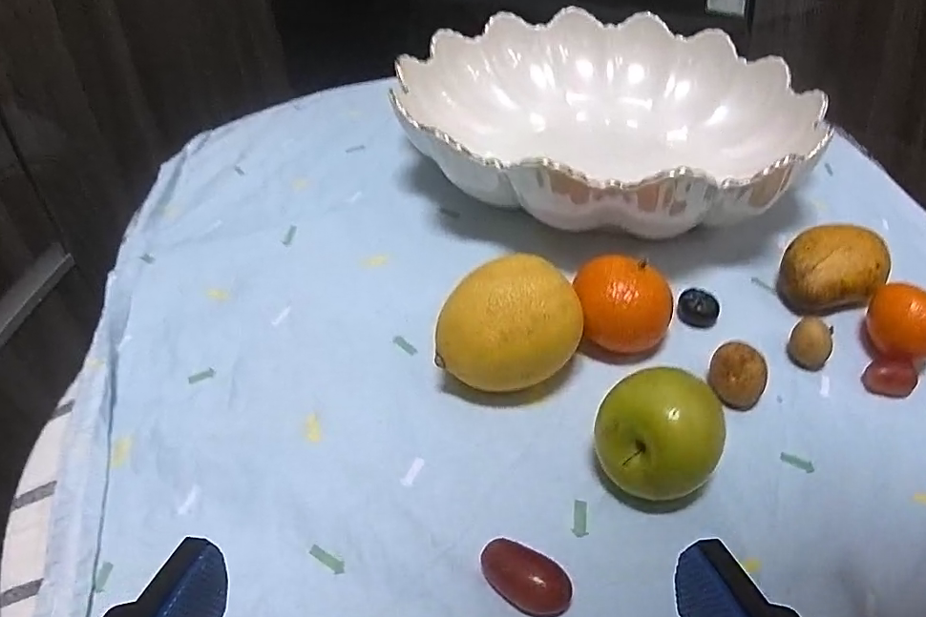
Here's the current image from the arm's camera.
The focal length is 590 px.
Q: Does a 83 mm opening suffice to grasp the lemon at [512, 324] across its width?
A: Yes
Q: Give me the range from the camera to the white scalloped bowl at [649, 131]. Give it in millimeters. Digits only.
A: 397
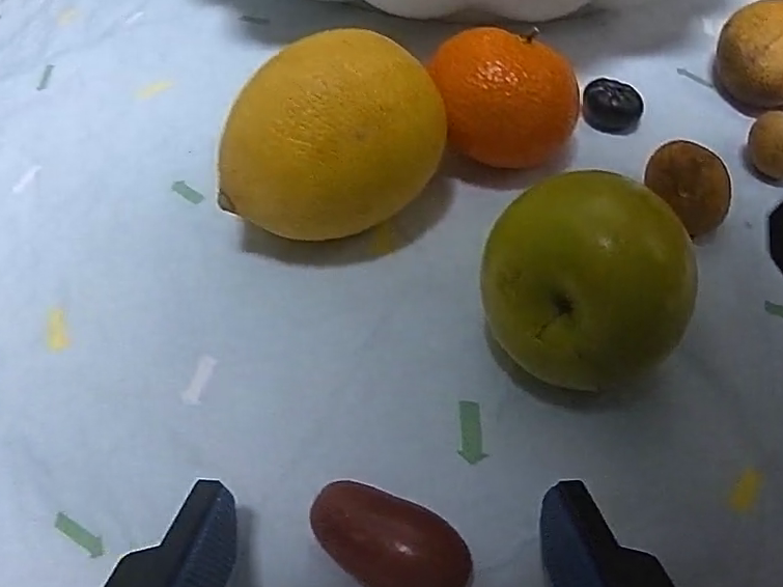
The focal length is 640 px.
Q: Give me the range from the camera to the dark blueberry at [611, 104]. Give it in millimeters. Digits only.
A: 195
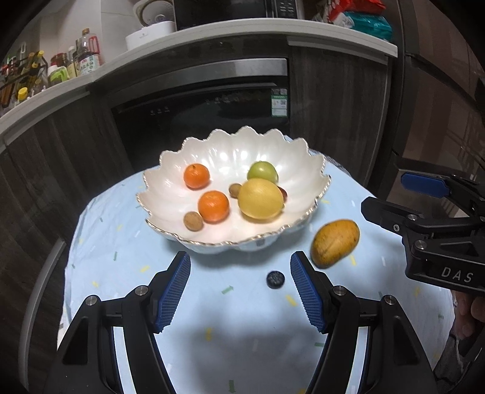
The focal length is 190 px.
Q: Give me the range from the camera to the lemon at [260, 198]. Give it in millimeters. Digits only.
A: 235
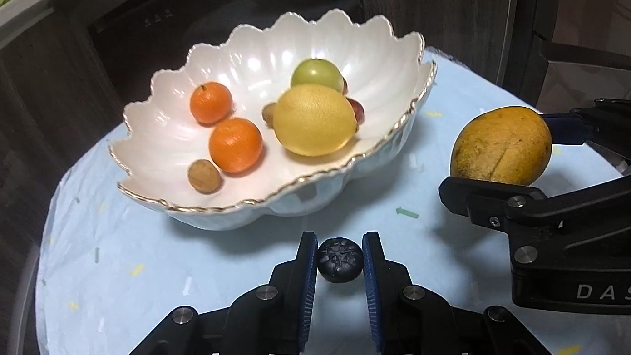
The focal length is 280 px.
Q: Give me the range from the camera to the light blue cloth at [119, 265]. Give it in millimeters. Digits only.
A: 172
